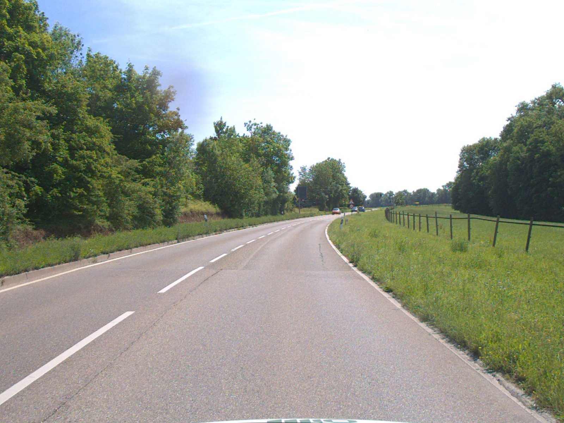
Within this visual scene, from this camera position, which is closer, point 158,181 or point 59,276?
point 59,276

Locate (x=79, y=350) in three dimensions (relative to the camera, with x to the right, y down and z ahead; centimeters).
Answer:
(-212, 139, 596)

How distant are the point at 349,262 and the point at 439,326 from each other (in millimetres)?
8589

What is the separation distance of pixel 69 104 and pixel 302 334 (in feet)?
76.2

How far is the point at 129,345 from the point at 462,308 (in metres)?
4.15

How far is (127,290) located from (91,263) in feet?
17.2

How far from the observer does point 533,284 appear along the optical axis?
10515 millimetres

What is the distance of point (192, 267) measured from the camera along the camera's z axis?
47.5ft

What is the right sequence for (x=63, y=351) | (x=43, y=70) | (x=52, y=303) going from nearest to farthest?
(x=63, y=351) < (x=52, y=303) < (x=43, y=70)

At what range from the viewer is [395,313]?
830 centimetres

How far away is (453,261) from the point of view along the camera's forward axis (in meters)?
15.3

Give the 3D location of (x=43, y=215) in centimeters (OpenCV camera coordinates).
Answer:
(-1023, 15, 2441)

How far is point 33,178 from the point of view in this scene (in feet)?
77.8

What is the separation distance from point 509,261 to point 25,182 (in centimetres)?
1900

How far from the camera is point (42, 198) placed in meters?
24.1

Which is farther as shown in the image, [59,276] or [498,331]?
[59,276]

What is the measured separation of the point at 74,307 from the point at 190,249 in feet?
38.9

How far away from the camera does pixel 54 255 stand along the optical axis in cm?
1415

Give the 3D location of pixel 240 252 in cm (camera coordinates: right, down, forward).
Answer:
(-137, 131, 1894)

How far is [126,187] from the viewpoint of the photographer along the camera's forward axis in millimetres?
33644

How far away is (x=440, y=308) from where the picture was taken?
762 cm

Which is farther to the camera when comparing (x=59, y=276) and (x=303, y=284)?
(x=59, y=276)

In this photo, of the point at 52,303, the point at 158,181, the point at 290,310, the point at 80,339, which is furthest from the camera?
the point at 158,181
